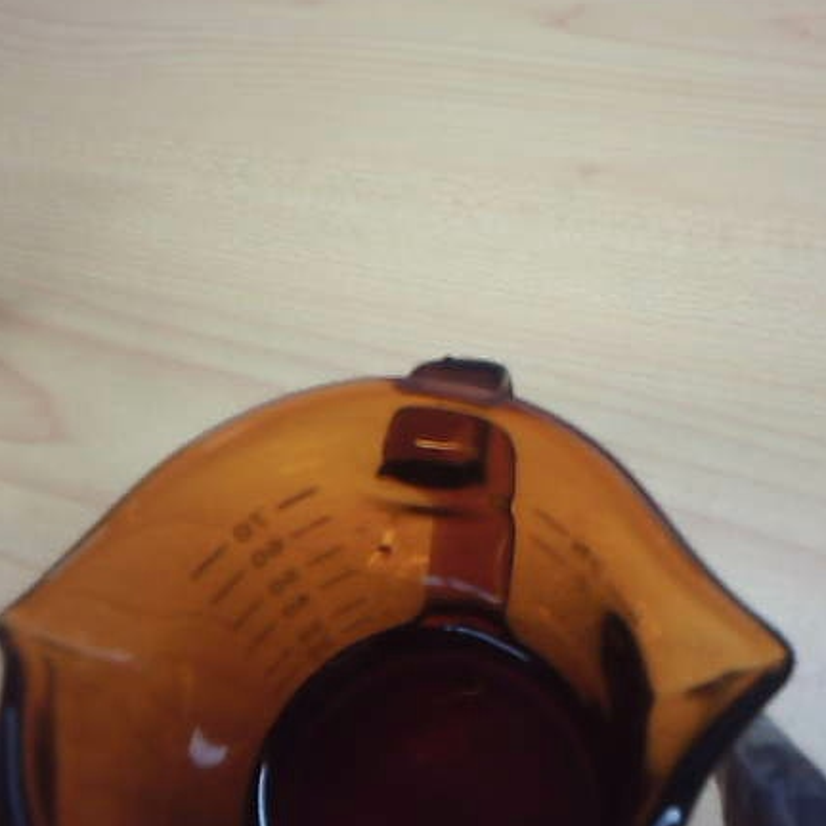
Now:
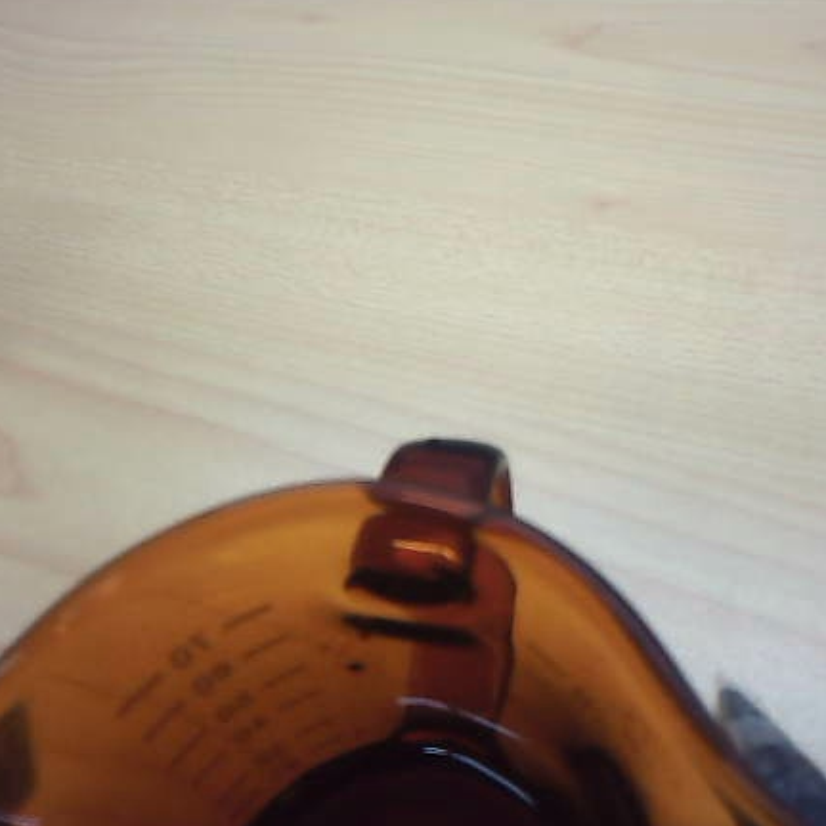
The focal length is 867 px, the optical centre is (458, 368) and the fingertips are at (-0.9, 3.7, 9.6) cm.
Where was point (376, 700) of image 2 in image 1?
[402, 581]
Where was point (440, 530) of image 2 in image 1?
[458, 419]
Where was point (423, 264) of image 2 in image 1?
[422, 228]
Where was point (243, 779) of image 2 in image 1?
[289, 652]
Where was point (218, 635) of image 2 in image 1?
[272, 514]
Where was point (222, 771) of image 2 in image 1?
[272, 642]
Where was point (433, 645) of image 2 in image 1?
[451, 528]
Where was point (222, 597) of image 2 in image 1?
[275, 480]
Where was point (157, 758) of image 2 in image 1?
[221, 622]
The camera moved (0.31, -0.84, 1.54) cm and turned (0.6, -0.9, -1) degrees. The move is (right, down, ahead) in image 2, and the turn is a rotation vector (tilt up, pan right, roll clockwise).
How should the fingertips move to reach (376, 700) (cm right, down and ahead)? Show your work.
Match in image 1: (402, 581)
Lens distortion: small
Without the rotation = (402, 581) rotated by (-0.6, 0.9, 1) degrees = (412, 590)
Shift in y = 590 - 700 = -110 px
Pixels from centre = 590 - 368 = 222 px
Depth = (focal length · move down - pixels from centre · move ahead) / shift = (867 · (-0.84) - 222 · 1.54) / (-110) = (-728.28 - 341.88) / (-110) = -1070.16 / (-110) = 9.7 cm
Right of the camera = (x - centre x) · depth / focal length = (376 - 458) · 9.7 / 867 = -0.9 cm
Down from the camera = (y - centre y) · depth / focal length = (700 - 368) · 9.7 / 867 = 3.7 cm
Offset = (right, down, depth) - fingertips = (-0.9, 3.7, 9.7) - (-0.9, 3.7, 9.6) = (0.0, 0.0, 0.1) cm
Between the fingers? yes
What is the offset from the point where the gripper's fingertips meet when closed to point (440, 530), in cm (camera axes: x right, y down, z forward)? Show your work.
Match in image 1: (458, 419)
Lens distortion: small
Without the rotation = (458, 419) rotated by (-0.6, 0.9, 1) degrees = (471, 428)
Shift in y = 428 - 530 = -102 px
Pixels from centre = 428 - 368 = 60 px
Depth = (focal length · move down - pixels from centre · move ahead) / shift = (867 · (-0.84) - 60 · 1.54) / (-102) = (-728.28 - 92.4) / (-102) = -820.68 / (-102) = 8.0 cm
Right of the camera = (x - centre x) · depth / focal length = (440 - 458) · 8.0 / 867 = -0.2 cm
Down from the camera = (y - centre y) · depth / focal length = (530 - 368) · 8.0 / 867 = 1.5 cm
Offset = (right, down, depth) - fingertips = (-0.2, 1.5, 8.0) - (-0.9, 3.7, 9.6) = (0.7, -2.2, -1.6) cm
Between the fingers? no
